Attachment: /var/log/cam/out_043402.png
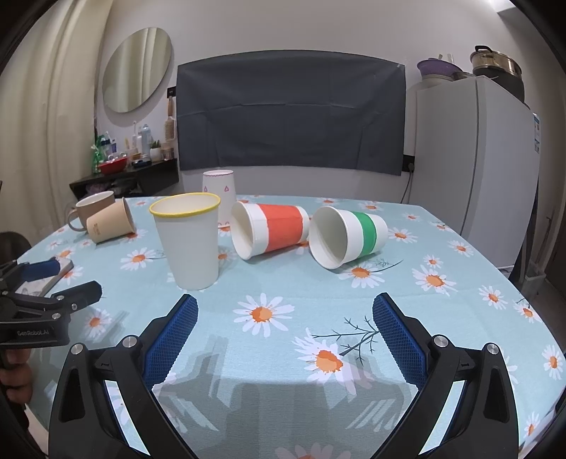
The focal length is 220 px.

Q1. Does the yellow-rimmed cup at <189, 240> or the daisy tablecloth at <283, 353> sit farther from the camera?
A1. It's the yellow-rimmed cup.

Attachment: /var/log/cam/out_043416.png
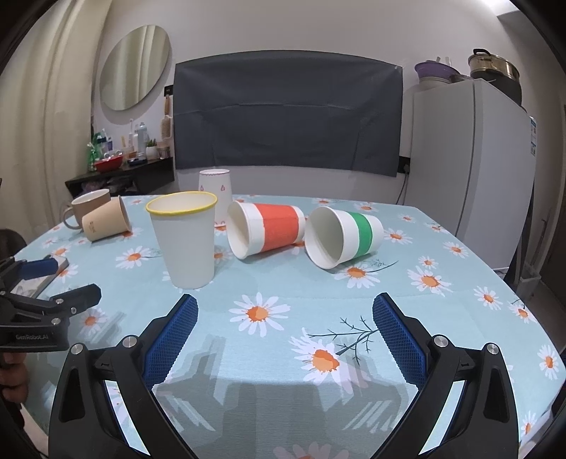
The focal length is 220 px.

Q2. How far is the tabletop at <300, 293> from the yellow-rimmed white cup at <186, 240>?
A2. About 124 mm.

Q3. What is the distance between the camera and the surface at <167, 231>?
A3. It's roughly 177 mm from the lens.

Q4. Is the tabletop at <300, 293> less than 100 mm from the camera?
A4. No.

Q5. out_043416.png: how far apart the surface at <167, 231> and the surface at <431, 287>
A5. About 300 mm, straight-line.

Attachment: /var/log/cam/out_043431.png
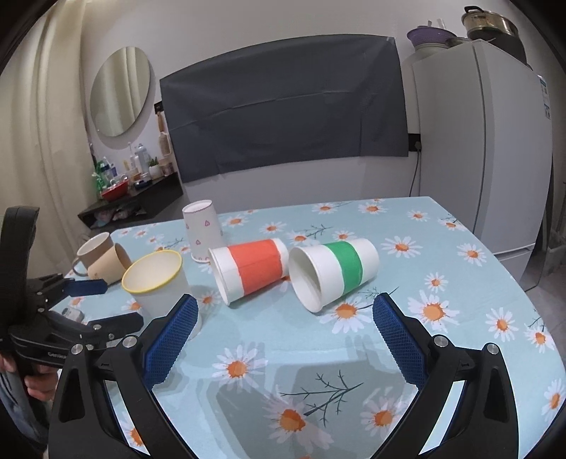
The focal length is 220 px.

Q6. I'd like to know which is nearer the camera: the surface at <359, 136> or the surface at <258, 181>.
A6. Closer: the surface at <359, 136>

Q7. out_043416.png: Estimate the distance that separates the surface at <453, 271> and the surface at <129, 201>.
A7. The distance is about 749 mm.

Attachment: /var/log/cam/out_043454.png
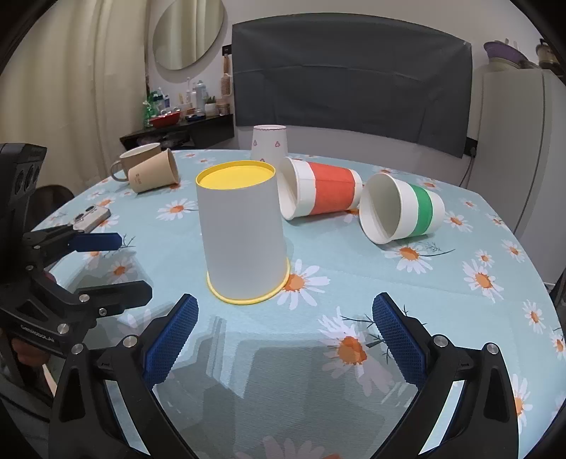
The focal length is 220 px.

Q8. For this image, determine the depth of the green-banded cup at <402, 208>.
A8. Roughly 175 mm from the viewpoint.

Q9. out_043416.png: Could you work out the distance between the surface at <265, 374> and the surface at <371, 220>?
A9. My estimate is 221 mm.

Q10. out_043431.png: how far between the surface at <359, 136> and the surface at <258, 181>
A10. Roughly 513 mm.

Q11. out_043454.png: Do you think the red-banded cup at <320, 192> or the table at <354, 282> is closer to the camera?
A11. It looks like the table is nearer.

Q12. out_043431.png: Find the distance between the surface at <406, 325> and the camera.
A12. The depth is 75 mm.

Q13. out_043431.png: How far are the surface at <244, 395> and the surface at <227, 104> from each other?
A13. That's roughly 1020 mm.

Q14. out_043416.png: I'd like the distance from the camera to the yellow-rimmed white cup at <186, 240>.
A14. I'd estimate 185 mm.

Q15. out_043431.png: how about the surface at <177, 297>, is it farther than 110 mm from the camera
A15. Yes.

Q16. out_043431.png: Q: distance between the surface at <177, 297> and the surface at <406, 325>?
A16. About 190 mm apart.

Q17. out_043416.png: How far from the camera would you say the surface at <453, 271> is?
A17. Approximately 248 mm.

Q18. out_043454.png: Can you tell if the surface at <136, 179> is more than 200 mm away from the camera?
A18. Yes.

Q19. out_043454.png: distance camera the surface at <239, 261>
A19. It's roughly 141 mm from the lens.

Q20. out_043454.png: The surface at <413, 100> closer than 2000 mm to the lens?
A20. Yes.

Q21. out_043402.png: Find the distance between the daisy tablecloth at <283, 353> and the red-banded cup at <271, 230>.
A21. 142 mm

